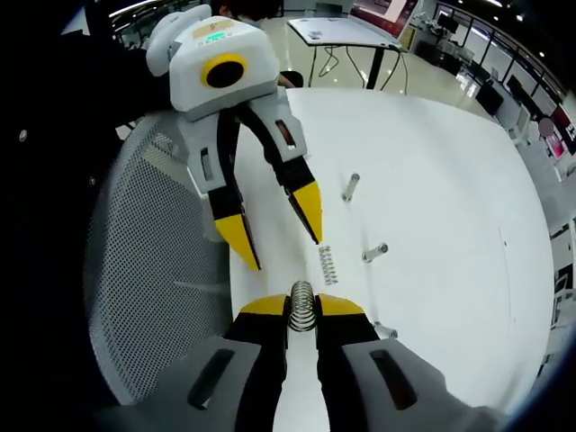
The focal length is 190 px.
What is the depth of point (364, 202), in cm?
28.4
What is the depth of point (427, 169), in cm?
31.1
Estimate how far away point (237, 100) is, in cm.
11.4
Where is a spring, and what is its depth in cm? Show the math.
Position in the image: (328, 269)
Edge pixels: (323, 246), (332, 284)
Span in the image = sqrt((332 - 323)^2 + (284 - 246)^2) = 39 px
Actual span ≈ 5.3 cm
Distance = focal length * actual span / span in the image = 190 * 5.3 / 39 = 25.8 cm
